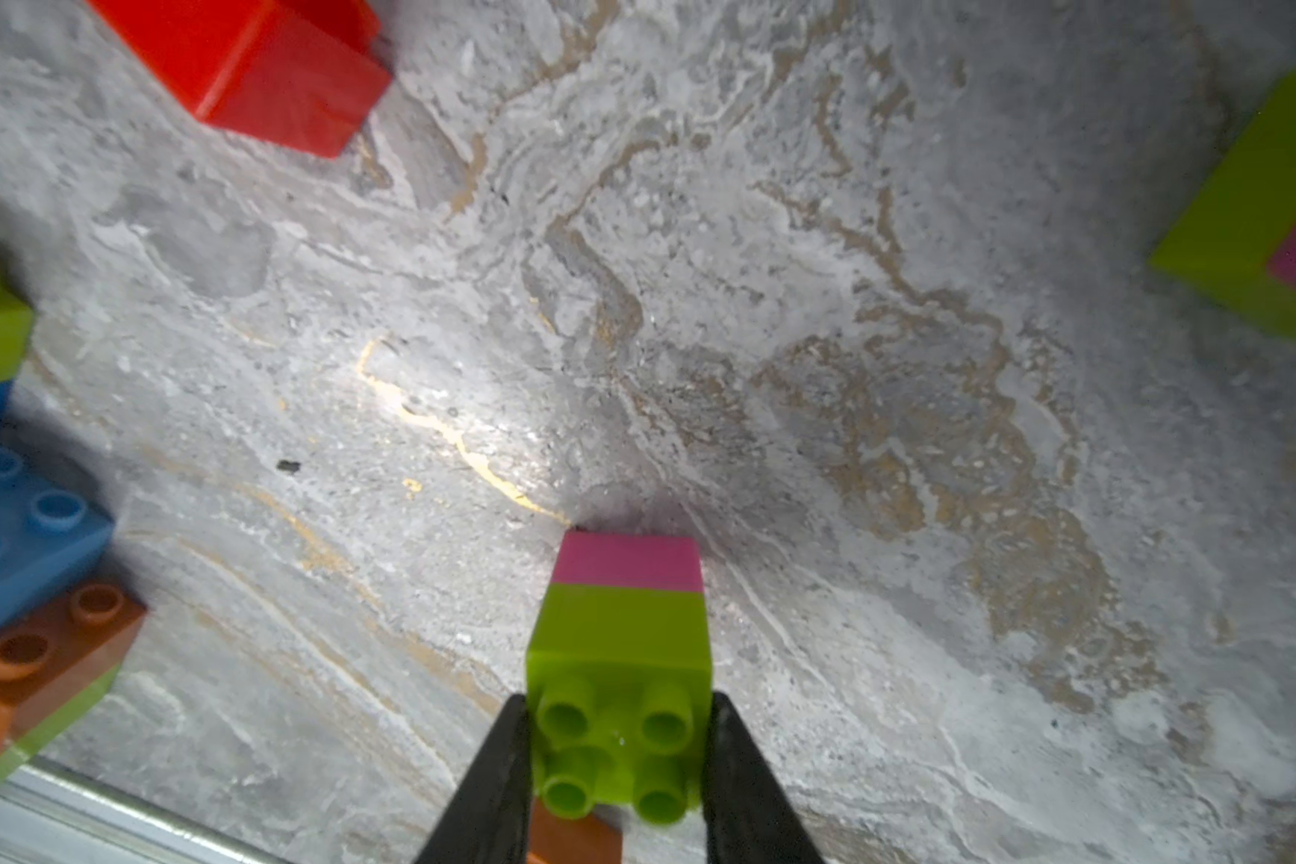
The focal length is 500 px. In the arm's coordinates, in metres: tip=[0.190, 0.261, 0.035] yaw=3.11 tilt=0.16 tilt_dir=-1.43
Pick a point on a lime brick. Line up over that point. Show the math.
Lime brick: at (617, 658)
Spot straight below the gripper: (625, 724)
Offset right in the image ≈ -0.002 m
Offset up in the image ≈ 0.020 m
Image right, in the arm's axes = (cos(yaw), sin(yaw)) = (cos(3.11), sin(3.11)) = (-1.000, 0.032)
Image up, in the arm's axes = (-sin(yaw), cos(yaw)) = (-0.032, -1.000)
Move = offset right * image right + offset up * image up = -0.002 * (-1.000, 0.032) + 0.020 * (-0.032, -1.000) = (0.001, -0.020) m
New position = tip + move = (0.190, 0.261) + (0.001, -0.020) = (0.191, 0.241) m
Length of the move = sqrt(0.001^2 + (-0.020)^2) = 0.02002 m
Lined up to begin with (within 0.02 m)? 0.02002 >= 0.02, so no
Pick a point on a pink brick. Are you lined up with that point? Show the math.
Pink brick: at (622, 561)
Spot straight below the gripper: (625, 724)
Offset right in the image ≈ -0.002 m
Offset up in the image ≈ 0.022 m
Image right, in the arm's axes = (cos(yaw), sin(yaw)) = (cos(3.11), sin(3.11)) = (-1.000, 0.032)
Image up, in the arm's axes = (-sin(yaw), cos(yaw)) = (-0.032, -1.000)
Move = offset right * image right + offset up * image up = -0.002 * (-1.000, 0.032) + 0.022 * (-0.032, -1.000) = (0.001, -0.022) m
New position = tip + move = (0.190, 0.261) + (0.001, -0.022) = (0.191, 0.239) m
Length of the move = sqrt(0.001^2 + (-0.022)^2) = 0.022 m
Lined up (within 0.02 m)? 0.022 >= 0.02, so no
